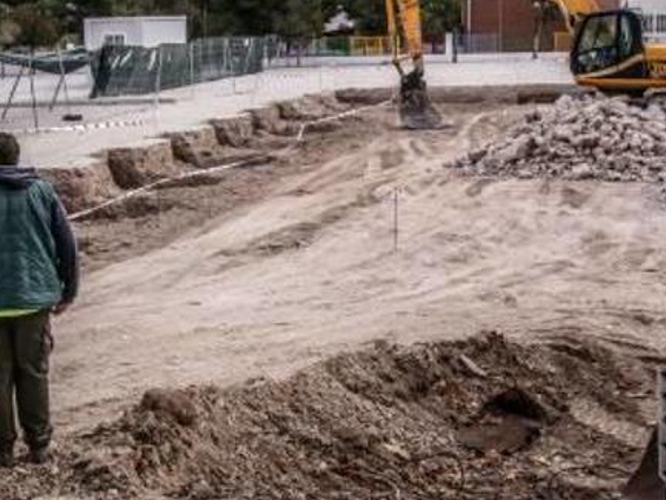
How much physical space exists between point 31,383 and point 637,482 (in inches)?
130

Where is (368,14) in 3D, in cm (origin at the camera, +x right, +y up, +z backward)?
(164, 1095, -6676)

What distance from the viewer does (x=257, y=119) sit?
3196 cm

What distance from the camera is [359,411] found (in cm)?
937

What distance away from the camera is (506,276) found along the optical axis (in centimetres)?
1538

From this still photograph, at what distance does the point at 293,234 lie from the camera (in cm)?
1802

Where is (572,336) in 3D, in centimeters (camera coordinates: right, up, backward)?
(189, -68, -1149)

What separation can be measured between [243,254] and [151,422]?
874 centimetres

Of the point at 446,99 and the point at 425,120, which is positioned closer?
the point at 425,120

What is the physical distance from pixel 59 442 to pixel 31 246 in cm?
133

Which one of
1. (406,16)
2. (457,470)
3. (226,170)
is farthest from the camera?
(406,16)

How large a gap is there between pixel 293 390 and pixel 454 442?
1.09 metres

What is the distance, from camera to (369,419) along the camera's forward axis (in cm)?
929

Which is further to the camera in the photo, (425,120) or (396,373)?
(425,120)

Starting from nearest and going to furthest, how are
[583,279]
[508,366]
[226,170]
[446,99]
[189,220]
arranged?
[508,366] → [583,279] → [189,220] → [226,170] → [446,99]

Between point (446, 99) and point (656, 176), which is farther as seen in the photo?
point (446, 99)

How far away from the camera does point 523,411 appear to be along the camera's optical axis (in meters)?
10.1

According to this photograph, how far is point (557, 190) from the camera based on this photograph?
21295 millimetres

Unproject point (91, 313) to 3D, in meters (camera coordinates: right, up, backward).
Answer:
(-2.33, -0.61, -13.72)

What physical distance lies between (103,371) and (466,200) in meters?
10.3

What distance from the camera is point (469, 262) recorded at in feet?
53.3

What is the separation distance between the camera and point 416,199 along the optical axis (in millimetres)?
20825

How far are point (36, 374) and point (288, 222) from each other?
1120 centimetres
